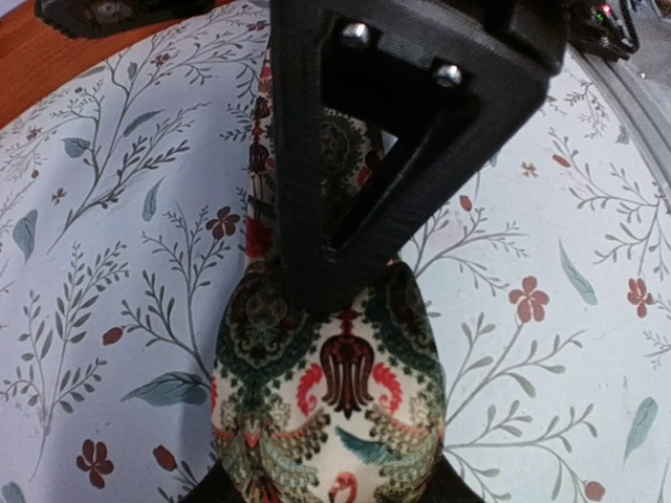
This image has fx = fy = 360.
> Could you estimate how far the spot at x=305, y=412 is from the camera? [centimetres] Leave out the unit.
6.5
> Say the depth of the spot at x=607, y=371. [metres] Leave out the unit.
0.104
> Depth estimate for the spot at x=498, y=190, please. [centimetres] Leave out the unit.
14.7
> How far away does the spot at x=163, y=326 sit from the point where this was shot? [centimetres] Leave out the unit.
11.6
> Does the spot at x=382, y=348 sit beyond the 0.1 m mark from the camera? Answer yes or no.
no
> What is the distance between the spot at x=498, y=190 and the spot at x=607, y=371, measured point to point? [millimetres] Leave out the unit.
91
